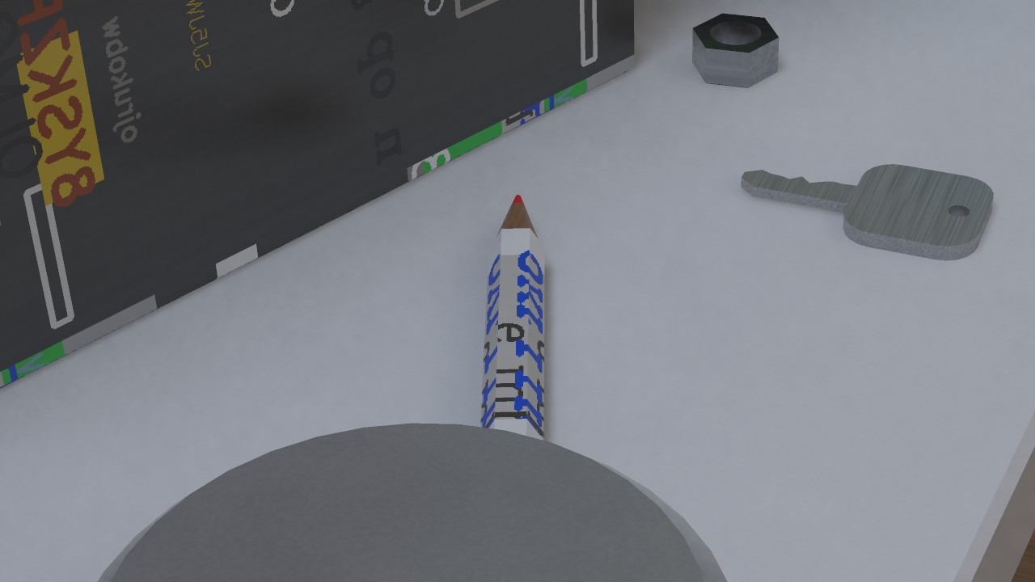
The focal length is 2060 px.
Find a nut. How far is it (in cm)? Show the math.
Pixel: (735, 50)
Edges: (692, 46), (778, 54)
Size in pixels = √((778 - 692)² + (54 - 46)²) = 86 px
Physical size ≈ 1.8 cm
Depth = focal length × physical size / size in pixels = 2060 × 1.8 / 86 = 43.1 cm
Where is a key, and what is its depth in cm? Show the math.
Pixel: (894, 208)
Edges: (741, 181), (987, 224)
Size in pixels = √((987 - 741)² + (224 - 181)²) = 250 px
Physical size ≈ 4.7 cm
Depth = focal length × physical size / size in pixels = 2060 × 4.7 / 250 = 38.7 cm
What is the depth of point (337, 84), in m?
0.381
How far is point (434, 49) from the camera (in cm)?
39.5
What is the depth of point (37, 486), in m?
0.334
